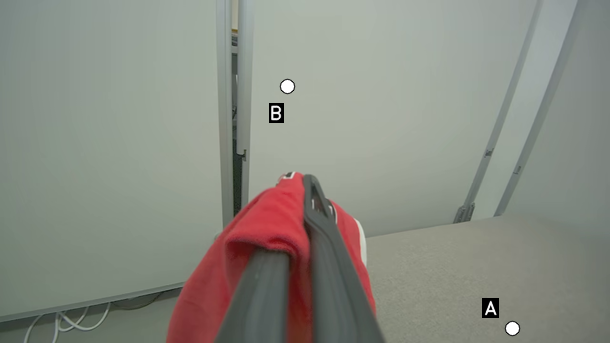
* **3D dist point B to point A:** 65cm.
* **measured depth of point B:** 59cm.
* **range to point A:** 35cm.
